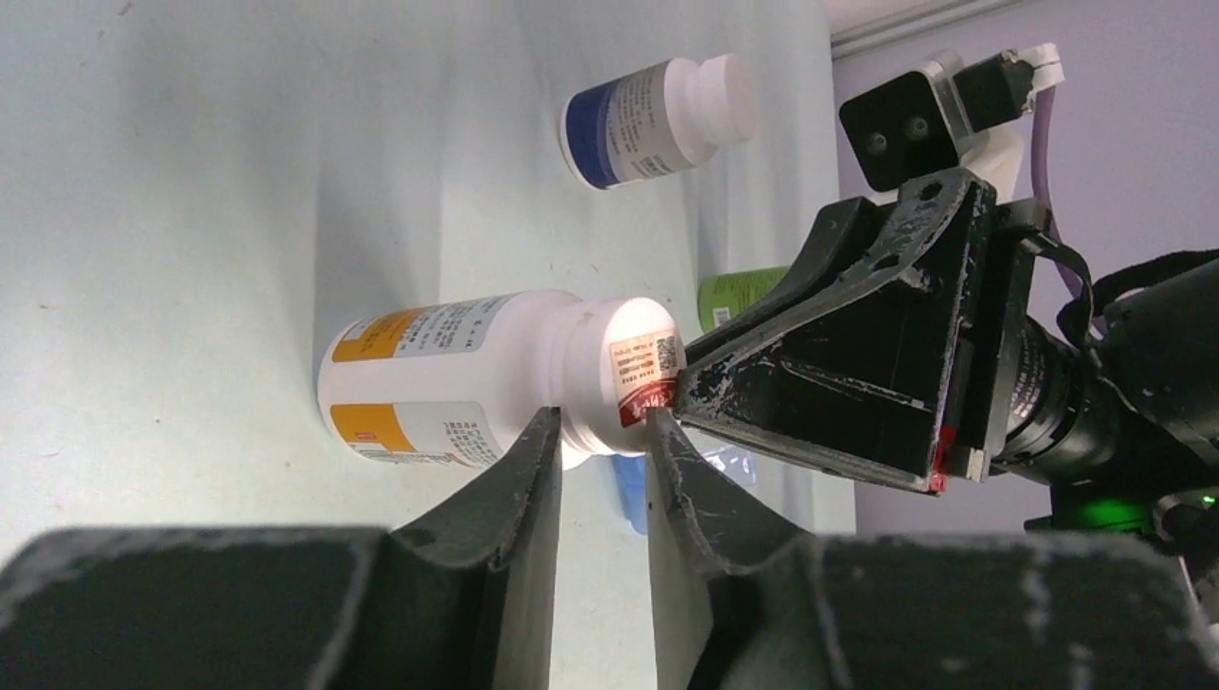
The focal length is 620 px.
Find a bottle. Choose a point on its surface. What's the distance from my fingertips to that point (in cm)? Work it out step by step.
Where the fingertips would meet: pixel (607, 425), depth ~ 14.9 cm
Bottle: pixel (646, 125), depth ~ 28.1 cm
Forward = object depth - fingertip depth = 28.1 - 14.9 = 13.2 cm
Right of the fingertips ~ 1.6 cm
Down from the fingertips ~ -11.9 cm
Distance = sqrt(forward**2 + right**2 + down**2) = sqrt(13.2**2 + 1.6**2 + (-11.9)**2) = 17.8 cm
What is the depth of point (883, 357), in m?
0.181
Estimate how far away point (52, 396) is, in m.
0.139
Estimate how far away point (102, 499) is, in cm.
14.5
